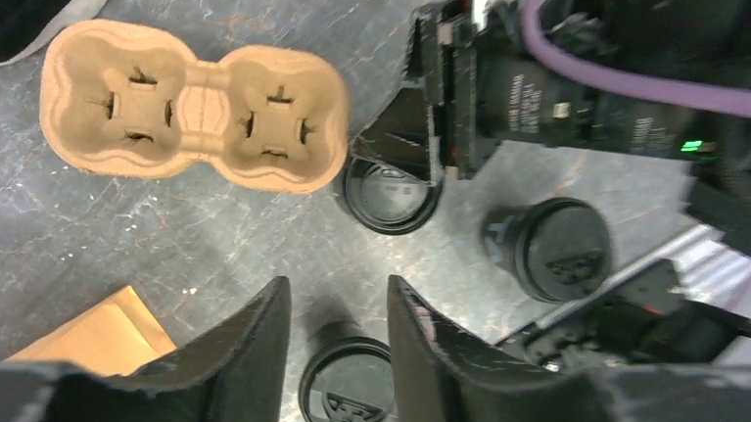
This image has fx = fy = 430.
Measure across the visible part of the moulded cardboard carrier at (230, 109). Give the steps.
Real size: about 21.4 cm
Opposite edges: (41, 91), (347, 121)
Apparent size = sqrt((347 - 41)^2 + (121 - 91)^2) = 307 px
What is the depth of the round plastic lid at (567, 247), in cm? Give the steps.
Real size: about 7.7 cm
Opposite edges: (563, 207), (573, 298)
Apparent size = sqrt((573 - 563)^2 + (298 - 207)^2) = 92 px
Distance = focal length * real size / apparent size = 430 * 7.7 / 92 = 36.0 cm
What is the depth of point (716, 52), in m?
0.149
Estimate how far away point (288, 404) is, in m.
0.430
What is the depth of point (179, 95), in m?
0.305
